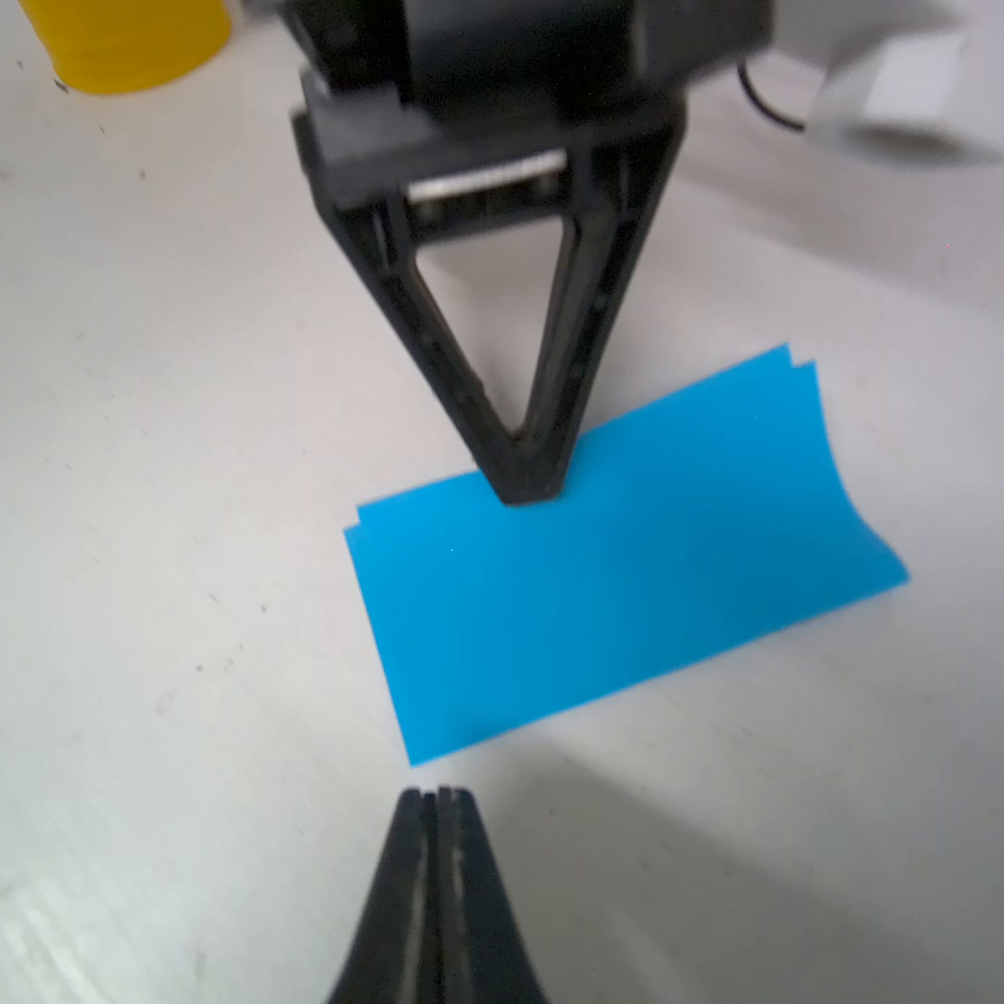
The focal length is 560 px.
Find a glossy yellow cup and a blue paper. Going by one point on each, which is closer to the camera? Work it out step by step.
Glossy yellow cup: at (120, 47), depth ≈ 25.4 cm
Blue paper: at (700, 538), depth ≈ 14.0 cm
Comparison: 14.0 < 25.4
Closer: blue paper
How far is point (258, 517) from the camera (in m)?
0.153
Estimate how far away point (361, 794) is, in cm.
12.0
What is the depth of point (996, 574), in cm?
13.0
